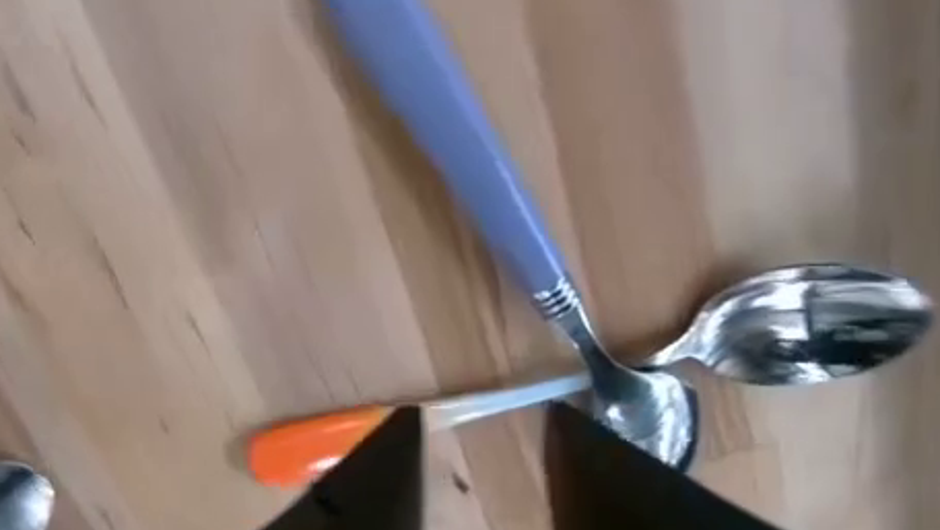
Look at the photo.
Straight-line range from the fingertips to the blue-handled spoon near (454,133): 78 millimeters.
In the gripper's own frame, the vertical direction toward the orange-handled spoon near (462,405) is down.
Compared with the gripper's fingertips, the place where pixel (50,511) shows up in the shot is lower.
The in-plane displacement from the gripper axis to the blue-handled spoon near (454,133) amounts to 4 millimeters to the left and 41 millimeters up.
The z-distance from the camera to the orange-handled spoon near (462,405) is 188 millimeters.
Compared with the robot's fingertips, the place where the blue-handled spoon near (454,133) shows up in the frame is higher.
